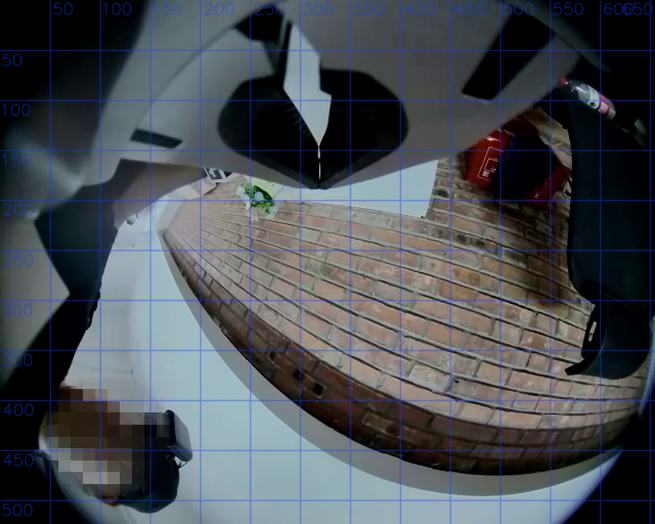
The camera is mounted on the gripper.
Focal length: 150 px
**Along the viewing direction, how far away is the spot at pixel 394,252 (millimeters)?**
Roughly 464 millimetres from the viewpoint.

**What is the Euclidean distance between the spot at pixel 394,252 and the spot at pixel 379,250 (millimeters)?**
I get 50 millimetres.

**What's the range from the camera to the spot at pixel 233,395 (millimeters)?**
About 323 millimetres from the camera.

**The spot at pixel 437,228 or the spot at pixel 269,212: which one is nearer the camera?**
The spot at pixel 437,228 is the nearer one.

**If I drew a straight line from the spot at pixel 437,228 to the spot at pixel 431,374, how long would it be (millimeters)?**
Roughly 433 millimetres.

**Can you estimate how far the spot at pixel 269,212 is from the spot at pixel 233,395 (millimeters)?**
Roughly 663 millimetres in a straight line.

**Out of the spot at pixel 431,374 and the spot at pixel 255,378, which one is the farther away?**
Looks like the spot at pixel 255,378.

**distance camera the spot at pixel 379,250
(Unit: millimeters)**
It's 485 millimetres away.

